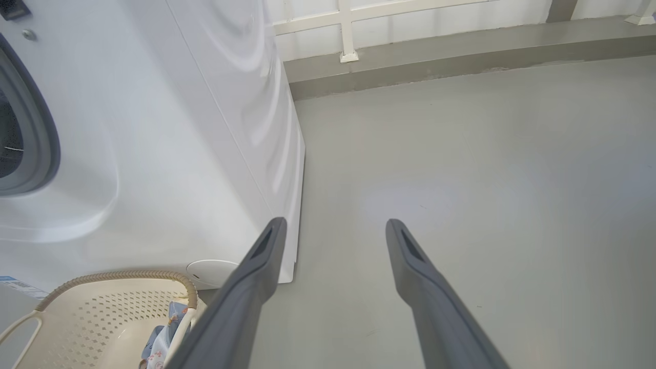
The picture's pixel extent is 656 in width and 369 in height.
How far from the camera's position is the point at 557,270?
1.311 feet

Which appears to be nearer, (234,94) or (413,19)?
(234,94)

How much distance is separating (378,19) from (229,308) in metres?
1.161

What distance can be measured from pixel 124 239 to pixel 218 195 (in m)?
0.182

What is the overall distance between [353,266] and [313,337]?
13.5cm

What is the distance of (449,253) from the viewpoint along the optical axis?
1.485ft

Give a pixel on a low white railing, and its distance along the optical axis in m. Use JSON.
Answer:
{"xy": [348, 30], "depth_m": 0.899}

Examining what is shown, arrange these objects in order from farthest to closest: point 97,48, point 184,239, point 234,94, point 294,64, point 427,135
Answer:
point 294,64
point 427,135
point 184,239
point 234,94
point 97,48

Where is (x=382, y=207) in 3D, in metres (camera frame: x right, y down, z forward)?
(0.121, 0.052, 0.551)

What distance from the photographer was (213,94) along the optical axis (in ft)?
0.791

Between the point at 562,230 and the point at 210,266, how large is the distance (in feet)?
2.008

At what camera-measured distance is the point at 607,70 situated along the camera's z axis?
2.566 ft

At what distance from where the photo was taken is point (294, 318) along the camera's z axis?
42.1cm

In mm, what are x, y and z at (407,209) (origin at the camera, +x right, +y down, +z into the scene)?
(170, 56, 536)

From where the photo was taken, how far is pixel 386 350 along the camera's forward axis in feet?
1.207

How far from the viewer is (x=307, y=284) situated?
1.500 feet

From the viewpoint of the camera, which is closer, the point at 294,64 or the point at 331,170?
the point at 331,170

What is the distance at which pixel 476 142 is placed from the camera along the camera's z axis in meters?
0.643
